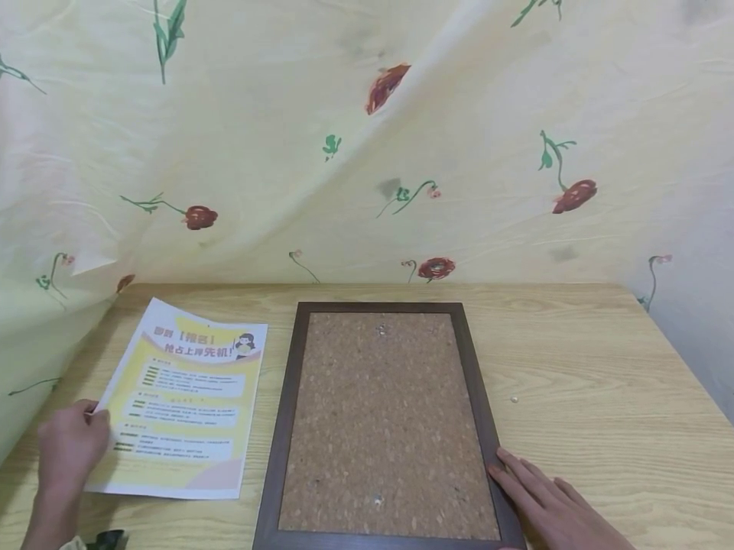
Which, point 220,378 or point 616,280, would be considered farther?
point 616,280

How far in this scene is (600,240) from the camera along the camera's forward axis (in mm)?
641

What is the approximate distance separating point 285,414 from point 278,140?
0.422 m

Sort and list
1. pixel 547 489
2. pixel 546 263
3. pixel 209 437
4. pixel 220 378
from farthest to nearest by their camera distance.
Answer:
pixel 546 263, pixel 220 378, pixel 209 437, pixel 547 489

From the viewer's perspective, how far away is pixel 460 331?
2.048ft

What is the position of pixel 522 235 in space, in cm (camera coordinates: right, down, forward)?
(26.2, -7.4, 63.3)

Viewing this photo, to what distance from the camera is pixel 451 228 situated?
0.615 metres

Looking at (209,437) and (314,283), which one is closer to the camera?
(209,437)

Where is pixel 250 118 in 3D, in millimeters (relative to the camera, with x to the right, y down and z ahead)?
(-144, -215, 440)

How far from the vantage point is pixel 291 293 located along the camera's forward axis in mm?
716

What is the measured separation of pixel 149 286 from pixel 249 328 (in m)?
0.271

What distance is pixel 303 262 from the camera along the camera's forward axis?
0.687m

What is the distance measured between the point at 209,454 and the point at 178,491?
0.055 m

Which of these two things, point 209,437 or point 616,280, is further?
point 616,280

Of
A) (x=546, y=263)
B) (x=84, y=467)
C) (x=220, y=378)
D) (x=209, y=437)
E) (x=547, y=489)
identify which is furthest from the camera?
(x=546, y=263)

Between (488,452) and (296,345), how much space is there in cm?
32.6

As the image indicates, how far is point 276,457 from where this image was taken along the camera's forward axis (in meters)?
0.471

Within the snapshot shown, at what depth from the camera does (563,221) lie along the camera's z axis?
60.8cm

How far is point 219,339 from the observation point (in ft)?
2.044

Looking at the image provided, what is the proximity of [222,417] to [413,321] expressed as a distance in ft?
1.138

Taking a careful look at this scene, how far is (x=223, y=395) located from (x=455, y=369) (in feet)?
1.190

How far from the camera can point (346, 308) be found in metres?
0.669

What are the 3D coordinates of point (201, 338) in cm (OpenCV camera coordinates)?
(-28.8, 12.2, 61.3)
